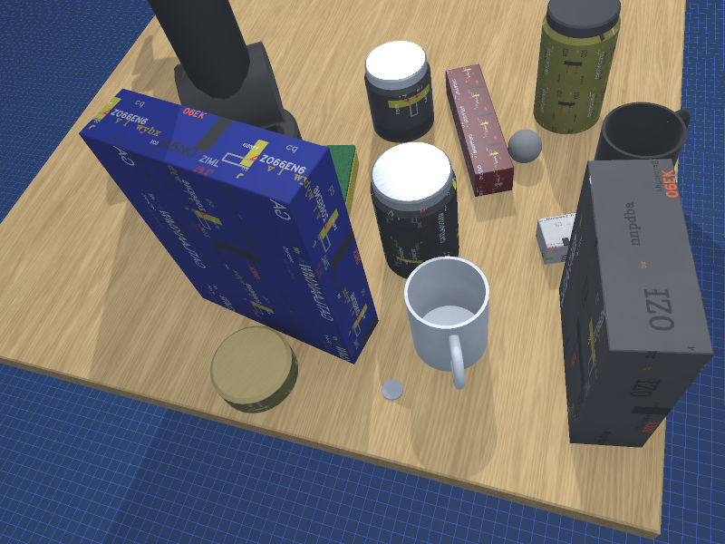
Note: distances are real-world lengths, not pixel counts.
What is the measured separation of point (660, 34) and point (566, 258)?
1.457ft

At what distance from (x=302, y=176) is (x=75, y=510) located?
124.6 cm

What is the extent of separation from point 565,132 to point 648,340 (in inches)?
16.41

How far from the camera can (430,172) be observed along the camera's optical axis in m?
0.559

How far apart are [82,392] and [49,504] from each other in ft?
0.876

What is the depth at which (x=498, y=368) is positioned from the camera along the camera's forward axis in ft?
1.930

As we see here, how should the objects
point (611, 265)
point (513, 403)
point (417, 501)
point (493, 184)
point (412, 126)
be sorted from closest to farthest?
1. point (611, 265)
2. point (513, 403)
3. point (493, 184)
4. point (412, 126)
5. point (417, 501)

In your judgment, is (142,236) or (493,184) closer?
(493,184)

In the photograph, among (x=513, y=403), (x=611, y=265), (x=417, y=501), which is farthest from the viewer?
(x=417, y=501)

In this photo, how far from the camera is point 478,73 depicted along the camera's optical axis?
30.12 inches

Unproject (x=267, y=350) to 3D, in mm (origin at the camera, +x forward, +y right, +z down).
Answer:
(600, -95, 79)

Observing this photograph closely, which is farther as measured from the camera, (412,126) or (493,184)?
(412,126)

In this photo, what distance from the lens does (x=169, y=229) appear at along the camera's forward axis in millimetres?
556

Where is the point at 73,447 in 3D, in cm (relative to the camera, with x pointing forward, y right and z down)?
(141.0, -68.3, 41.5)

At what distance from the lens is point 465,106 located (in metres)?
0.737

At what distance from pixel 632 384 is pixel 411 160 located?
0.279 m

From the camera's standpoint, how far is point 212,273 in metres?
0.598

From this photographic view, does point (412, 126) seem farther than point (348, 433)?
Yes

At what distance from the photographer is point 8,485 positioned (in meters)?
1.384

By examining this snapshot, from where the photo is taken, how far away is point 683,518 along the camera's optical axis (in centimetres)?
113.0

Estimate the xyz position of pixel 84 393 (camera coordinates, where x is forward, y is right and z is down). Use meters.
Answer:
(1.486, -0.692, 0.302)

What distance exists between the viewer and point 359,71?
867 mm

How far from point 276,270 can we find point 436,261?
0.152 meters
